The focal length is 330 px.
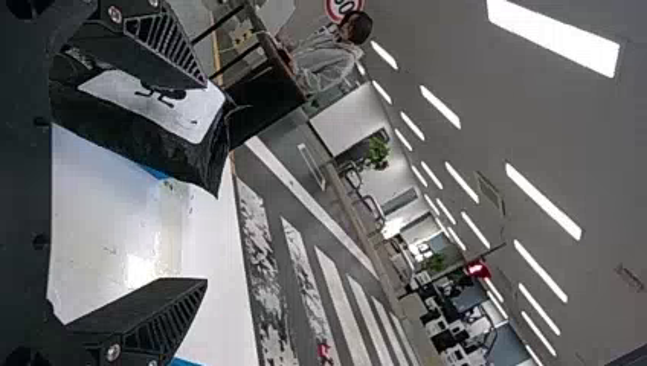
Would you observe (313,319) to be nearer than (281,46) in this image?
No

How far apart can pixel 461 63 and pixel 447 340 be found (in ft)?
23.26

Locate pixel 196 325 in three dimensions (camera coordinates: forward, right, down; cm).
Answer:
(43.5, -17.5, 19.1)

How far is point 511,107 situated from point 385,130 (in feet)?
15.34

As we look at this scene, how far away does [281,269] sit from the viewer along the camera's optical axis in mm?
2740

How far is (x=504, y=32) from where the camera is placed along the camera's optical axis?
3.04 meters

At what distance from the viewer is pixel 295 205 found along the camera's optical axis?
13.960 feet

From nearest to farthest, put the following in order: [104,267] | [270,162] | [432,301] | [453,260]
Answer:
[104,267], [270,162], [453,260], [432,301]

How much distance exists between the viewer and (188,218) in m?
0.56

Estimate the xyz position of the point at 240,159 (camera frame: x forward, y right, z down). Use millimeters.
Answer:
(3351, -893, -224)

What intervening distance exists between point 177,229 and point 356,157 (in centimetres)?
798.0

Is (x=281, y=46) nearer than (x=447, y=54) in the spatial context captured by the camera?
Yes

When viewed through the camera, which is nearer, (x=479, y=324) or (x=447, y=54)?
(x=447, y=54)

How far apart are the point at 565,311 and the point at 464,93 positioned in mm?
4445

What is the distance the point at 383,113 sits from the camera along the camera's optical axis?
8289mm

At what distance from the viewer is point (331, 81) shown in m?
2.56

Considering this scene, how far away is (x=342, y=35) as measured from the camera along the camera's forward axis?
2.64m

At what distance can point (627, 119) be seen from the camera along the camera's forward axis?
226.8 centimetres

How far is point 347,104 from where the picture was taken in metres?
8.36

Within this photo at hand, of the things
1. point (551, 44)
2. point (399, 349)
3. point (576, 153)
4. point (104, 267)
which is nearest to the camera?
point (104, 267)

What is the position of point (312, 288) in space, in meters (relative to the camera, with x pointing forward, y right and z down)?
(3.114, -0.157, 1.013)

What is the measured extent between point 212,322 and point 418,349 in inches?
268.23

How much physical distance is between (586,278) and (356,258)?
332.5 centimetres
